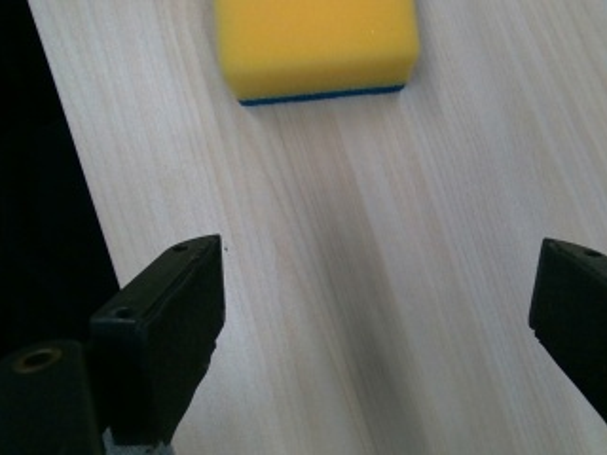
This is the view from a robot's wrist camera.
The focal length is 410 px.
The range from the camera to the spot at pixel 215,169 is 0.173 metres.
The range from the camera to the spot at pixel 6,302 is 0.263 metres.
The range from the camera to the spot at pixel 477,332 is 0.164 metres.
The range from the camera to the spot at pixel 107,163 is 0.176 metres.
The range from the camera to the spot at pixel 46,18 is 0.180 metres.
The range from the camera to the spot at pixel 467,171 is 0.167 metres.
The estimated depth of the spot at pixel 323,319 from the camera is 0.168 metres.
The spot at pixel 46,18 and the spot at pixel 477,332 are 0.222 metres apart.
